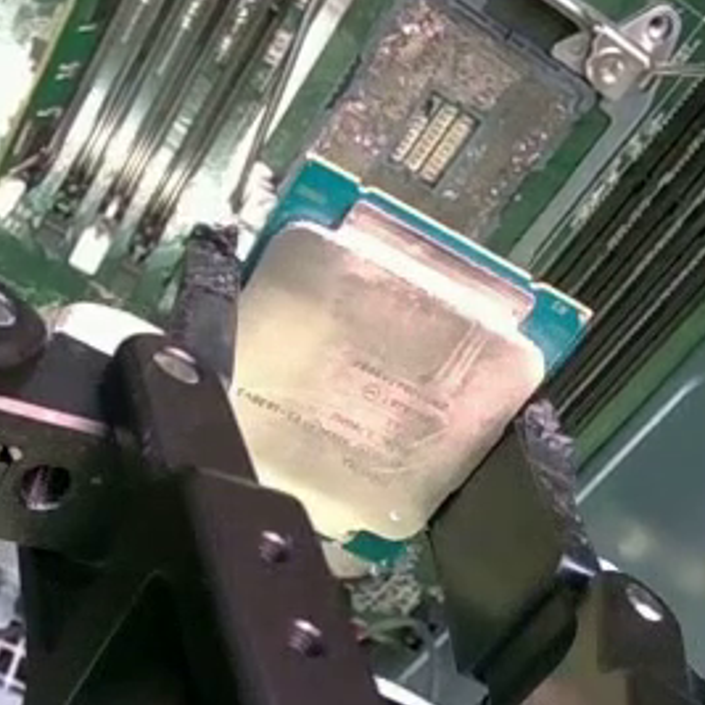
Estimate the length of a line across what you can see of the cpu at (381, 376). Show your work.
Physical size ≈ 4.2 cm
Edges: (238, 295), (495, 441)
Size in the image = sqrt((495 - 238)^2 + (441 - 295)^2) = 296 px
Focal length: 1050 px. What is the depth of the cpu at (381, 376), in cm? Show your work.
Depth = focal length * physical size / size in the image = 1050 * 4.2 / 296 = 14.9 cm
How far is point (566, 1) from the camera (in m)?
0.22
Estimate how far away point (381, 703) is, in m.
0.08
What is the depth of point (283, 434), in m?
0.15
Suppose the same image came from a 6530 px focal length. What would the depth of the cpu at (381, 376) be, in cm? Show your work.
Depth = focal length * physical size / size in the image = 6530 * 4.2 / 296 = 92.7 cm
